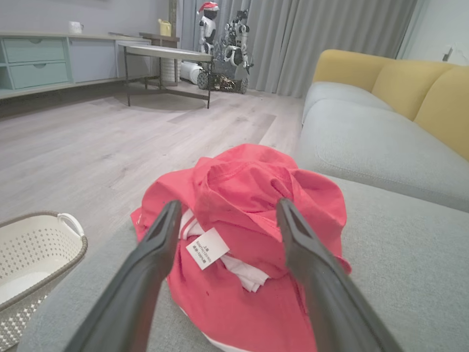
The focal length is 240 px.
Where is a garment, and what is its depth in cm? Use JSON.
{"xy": [234, 185], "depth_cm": 22.8}
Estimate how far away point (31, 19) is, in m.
1.60
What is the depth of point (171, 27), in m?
2.87
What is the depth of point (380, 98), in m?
2.05
